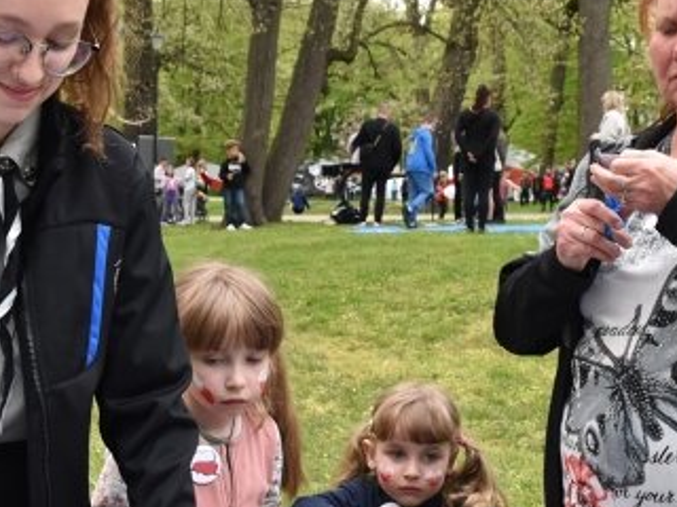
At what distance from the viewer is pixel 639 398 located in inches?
83.5

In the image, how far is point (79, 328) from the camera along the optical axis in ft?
5.68

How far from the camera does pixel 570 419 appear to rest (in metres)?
2.25

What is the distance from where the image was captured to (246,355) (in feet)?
8.36

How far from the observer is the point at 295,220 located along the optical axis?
18.8 m

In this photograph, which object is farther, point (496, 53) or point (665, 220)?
point (496, 53)

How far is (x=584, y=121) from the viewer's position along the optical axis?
1186cm

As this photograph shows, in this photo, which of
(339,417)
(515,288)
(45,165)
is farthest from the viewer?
(339,417)

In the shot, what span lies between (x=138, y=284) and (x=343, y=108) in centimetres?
4370

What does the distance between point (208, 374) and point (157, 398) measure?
27.9 inches

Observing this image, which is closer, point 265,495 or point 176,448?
point 176,448

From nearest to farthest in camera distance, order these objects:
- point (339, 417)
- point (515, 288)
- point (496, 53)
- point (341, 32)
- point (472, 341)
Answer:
point (515, 288) → point (339, 417) → point (472, 341) → point (496, 53) → point (341, 32)

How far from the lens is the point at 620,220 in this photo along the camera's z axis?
2.15 m

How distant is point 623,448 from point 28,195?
3.66 feet

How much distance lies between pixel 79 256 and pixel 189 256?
10.2 m

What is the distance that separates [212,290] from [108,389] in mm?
697

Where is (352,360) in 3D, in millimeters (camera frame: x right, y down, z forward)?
(89, 672, 7491)

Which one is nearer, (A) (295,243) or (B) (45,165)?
(B) (45,165)

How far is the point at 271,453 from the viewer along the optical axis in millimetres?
2748

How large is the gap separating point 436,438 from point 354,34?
16.9 metres

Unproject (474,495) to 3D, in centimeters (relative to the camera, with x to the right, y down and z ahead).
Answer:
(33, 59, 285)

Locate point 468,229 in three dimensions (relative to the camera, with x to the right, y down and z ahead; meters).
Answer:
(1.51, -0.28, 13.80)

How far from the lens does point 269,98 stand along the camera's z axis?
53.7 ft
